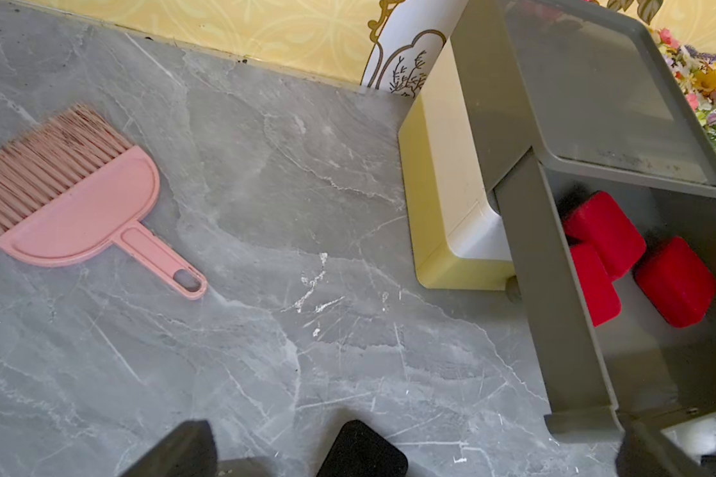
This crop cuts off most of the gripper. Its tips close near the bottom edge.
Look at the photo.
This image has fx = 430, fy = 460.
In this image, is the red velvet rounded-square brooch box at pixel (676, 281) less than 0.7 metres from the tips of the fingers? Yep
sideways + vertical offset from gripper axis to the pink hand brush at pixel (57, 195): 0.281 metres to the left and 0.061 metres down
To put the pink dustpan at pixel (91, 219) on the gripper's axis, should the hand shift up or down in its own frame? Down
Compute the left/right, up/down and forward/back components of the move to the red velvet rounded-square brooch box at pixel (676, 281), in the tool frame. 0.208 metres to the right, 0.113 metres down and 0.210 metres forward
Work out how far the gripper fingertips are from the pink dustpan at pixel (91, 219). About 0.359 metres
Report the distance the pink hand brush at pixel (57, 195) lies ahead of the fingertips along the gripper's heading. About 0.247 metres
